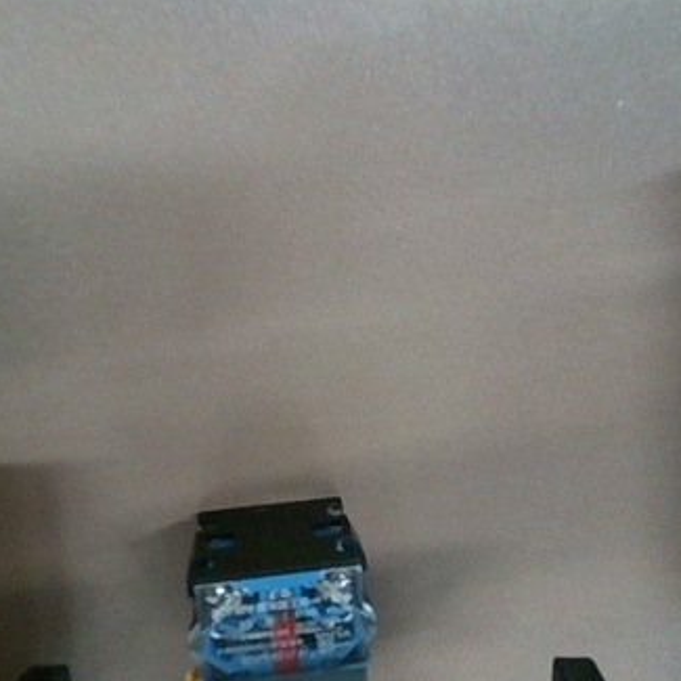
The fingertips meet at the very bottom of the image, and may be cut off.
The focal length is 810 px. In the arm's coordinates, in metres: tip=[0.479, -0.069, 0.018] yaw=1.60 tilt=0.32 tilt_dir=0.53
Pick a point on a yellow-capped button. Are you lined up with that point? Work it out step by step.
Yellow-capped button: at (283, 665)
Spot straight below the gripper: (317, 672)
Error right in the image ≈ -0.007 m
Error up in the image ≈ 0.002 m
Image right, in the arm's axes = (cos(yaw), sin(yaw)) = (cos(1.60), sin(1.60)) = (-0.029, 1.000)
Image up, in the arm's axes = (-sin(yaw), cos(yaw)) = (-1.000, -0.029)
Move = error right · image right + error up · image up = -0.007 · (-0.029, 1.000) + 0.002 · (-1.000, -0.029) = (-0.002, -0.007) m
Goal = tip + move = (0.479, -0.069) + (-0.002, -0.007) = (0.477, -0.076) m
Length of the move = √((-0.002)² + (-0.007)²) = 0.007 m
Lined up (within 0.02 m)? 0.007 < 0.02, so yes
